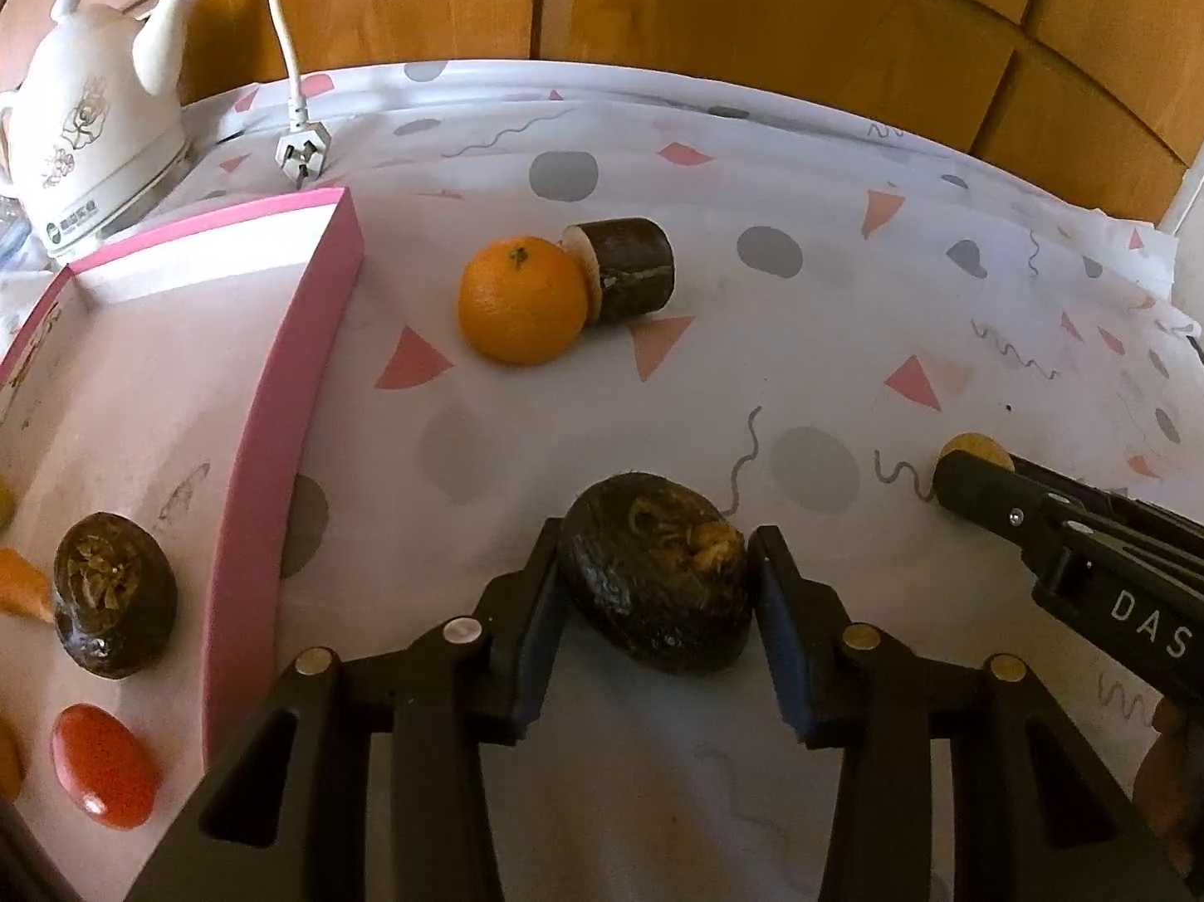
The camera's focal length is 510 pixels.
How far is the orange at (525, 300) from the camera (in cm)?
14.9
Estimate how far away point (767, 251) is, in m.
0.22
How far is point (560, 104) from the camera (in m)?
0.29
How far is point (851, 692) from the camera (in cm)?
6.5
